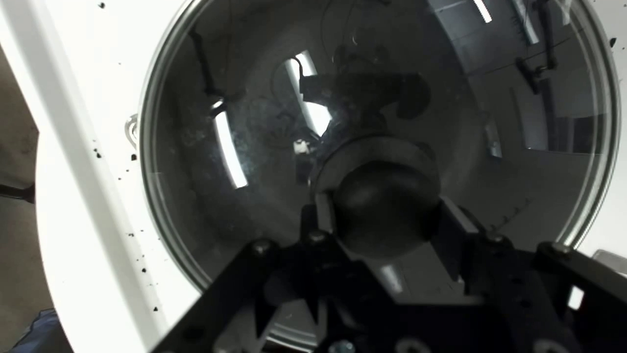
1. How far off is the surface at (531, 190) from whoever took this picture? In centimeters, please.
22.3cm.
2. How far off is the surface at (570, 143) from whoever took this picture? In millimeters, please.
201mm.
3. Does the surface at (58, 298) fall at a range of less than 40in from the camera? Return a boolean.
True
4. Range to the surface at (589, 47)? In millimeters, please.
170mm.
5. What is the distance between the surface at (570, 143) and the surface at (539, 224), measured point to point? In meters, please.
0.049m.
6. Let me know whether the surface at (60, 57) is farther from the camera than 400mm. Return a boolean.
False
